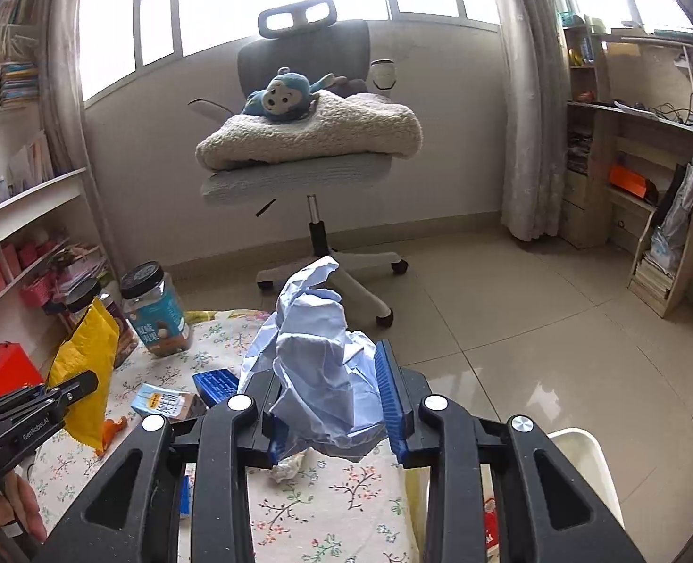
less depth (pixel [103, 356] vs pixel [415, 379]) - Pixel [415, 379].
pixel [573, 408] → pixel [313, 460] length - 0.64 meters.
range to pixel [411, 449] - 0.06 meters.
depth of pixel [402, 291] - 1.02 meters.
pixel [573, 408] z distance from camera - 0.50 meters.
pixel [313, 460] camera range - 0.29 meters.
